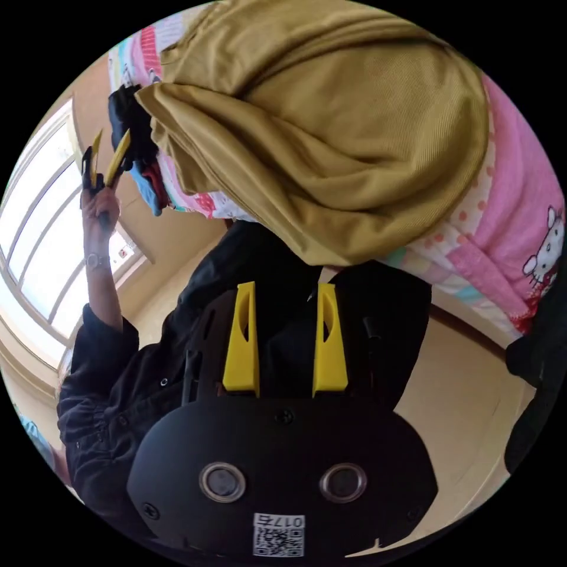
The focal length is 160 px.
the surface at (227, 415) depth: 4.3 cm.
depth of the surface at (256, 417): 4.3 cm.
viewer distance to the surface at (228, 408): 4.5 cm.
